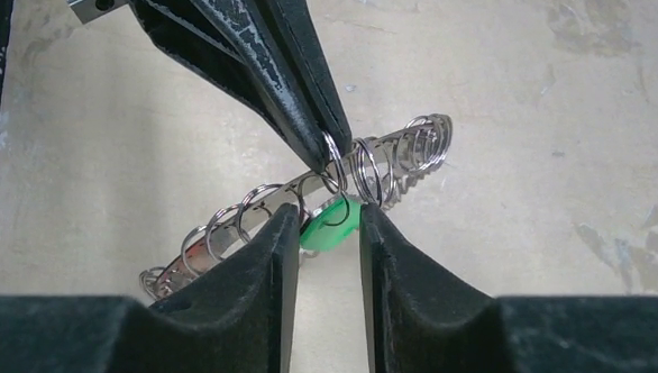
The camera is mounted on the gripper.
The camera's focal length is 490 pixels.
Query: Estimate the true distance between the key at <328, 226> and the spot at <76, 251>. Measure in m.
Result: 0.19
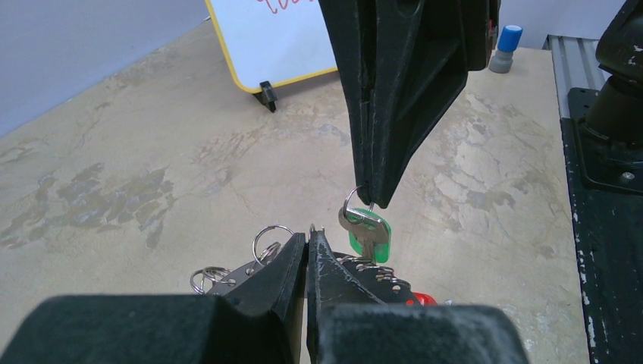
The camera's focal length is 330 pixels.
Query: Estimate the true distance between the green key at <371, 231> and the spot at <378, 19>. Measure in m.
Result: 0.09
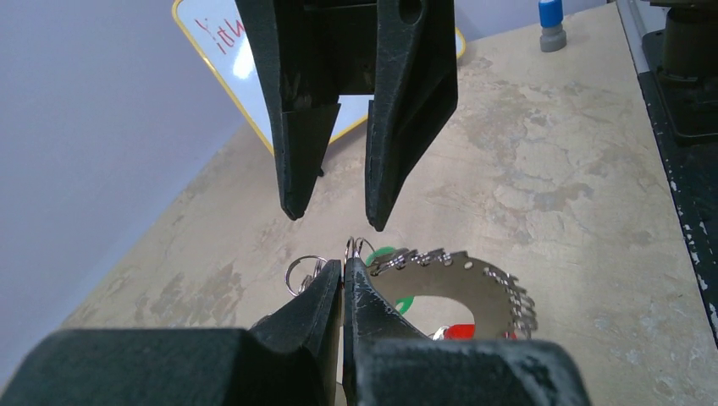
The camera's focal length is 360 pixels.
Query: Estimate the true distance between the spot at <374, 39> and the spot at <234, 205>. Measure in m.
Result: 0.44
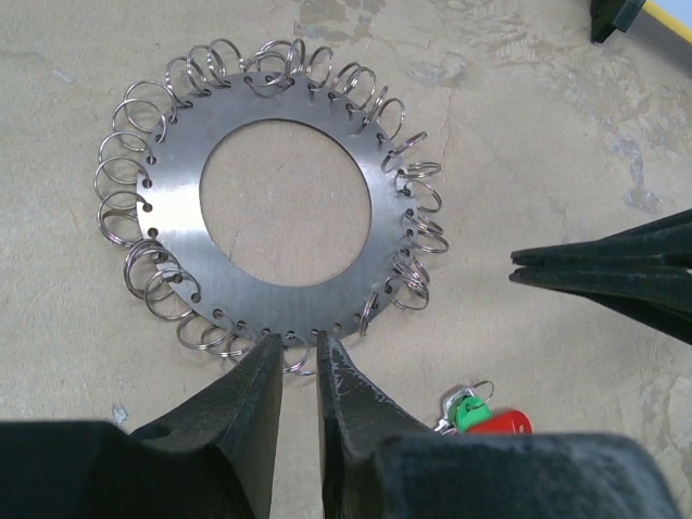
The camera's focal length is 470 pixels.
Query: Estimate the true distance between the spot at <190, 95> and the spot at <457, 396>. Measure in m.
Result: 0.20
